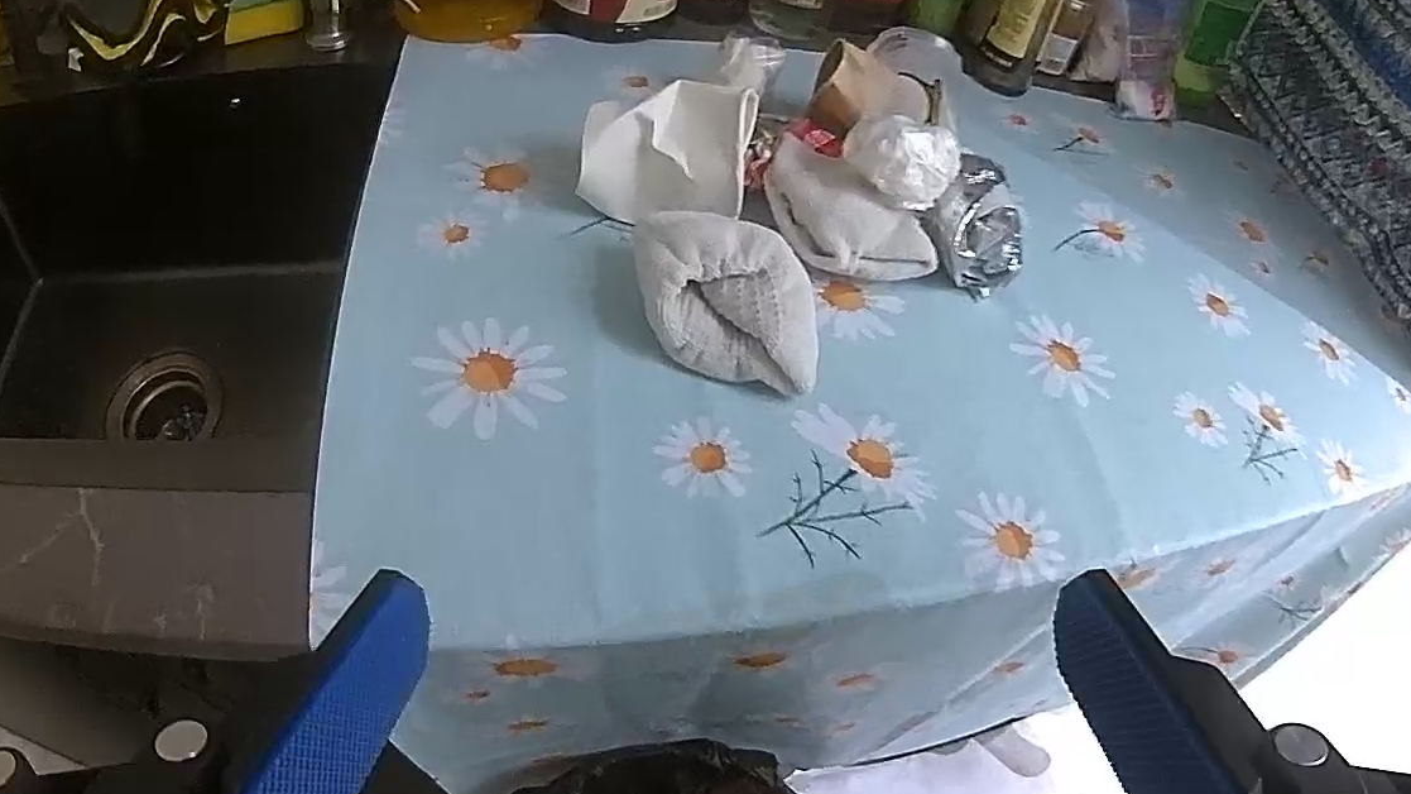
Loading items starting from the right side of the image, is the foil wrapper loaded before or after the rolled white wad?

before

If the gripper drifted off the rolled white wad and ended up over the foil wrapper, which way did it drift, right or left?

right

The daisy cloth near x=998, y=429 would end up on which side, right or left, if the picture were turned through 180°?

left

